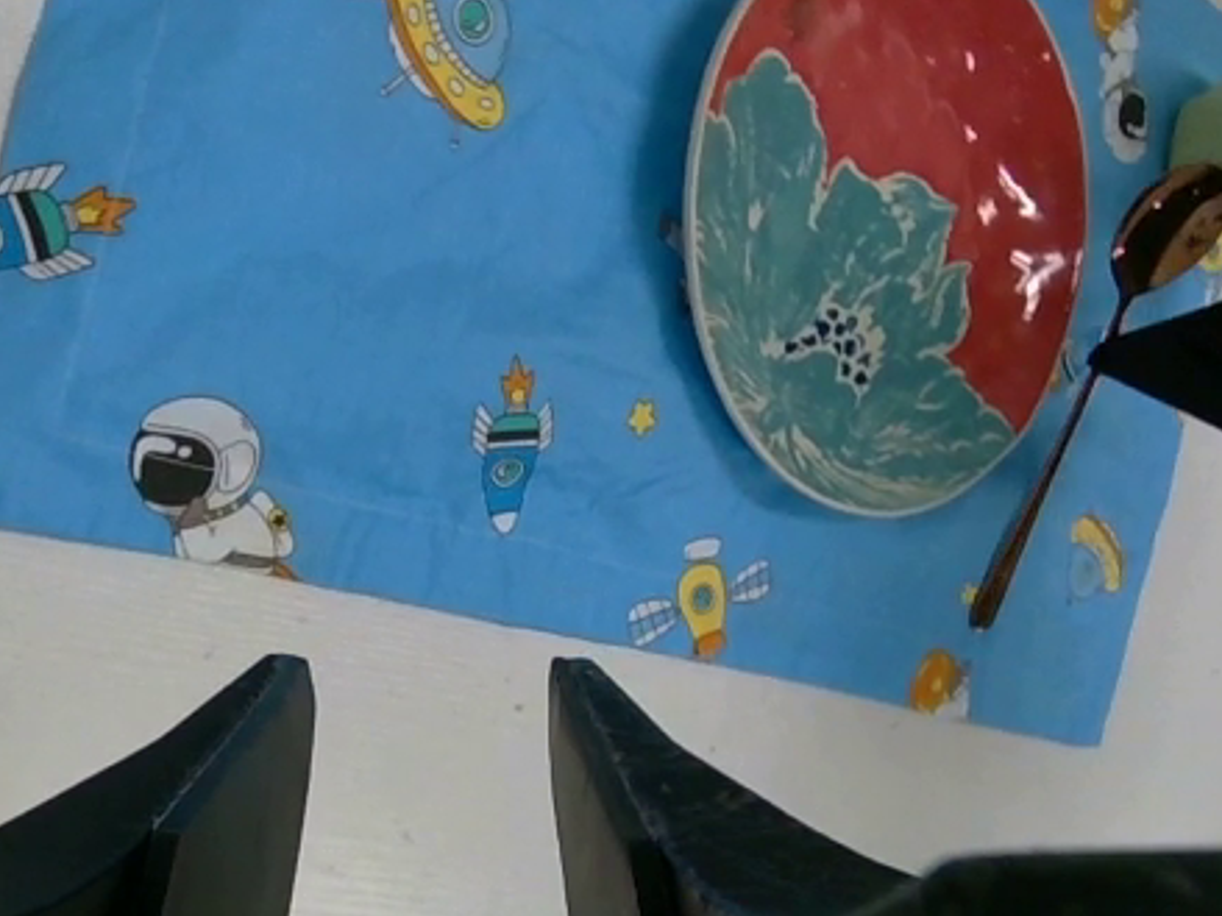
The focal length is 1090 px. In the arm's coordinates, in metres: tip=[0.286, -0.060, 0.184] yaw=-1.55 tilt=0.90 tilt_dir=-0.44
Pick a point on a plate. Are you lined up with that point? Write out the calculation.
Plate: at (883, 224)
Spot straight below the gripper: (138, 556)
Offset right in the image ≈ 0.279 m
Offset up in the image ≈ 0.112 m
Image right, in the arm's axes = (cos(yaw), sin(yaw)) = (cos(-1.55), sin(-1.55)) = (0.021, -1.000)
Image up, in the arm's axes = (-sin(yaw), cos(yaw)) = (1.000, 0.021)
Move = offset right × image right + offset up × image up = 0.279 × (0.021, -1.000) + 0.112 × (1.000, 0.021) = (0.118, -0.277) m
New position = tip + move = (0.286, -0.060) + (0.118, -0.277) = (0.404, -0.337) m
Length of the move = √(0.118² + (-0.277)²) = 0.301 m
Lined up (within 0.02 m)? 0.301 ≥ 0.02, so no
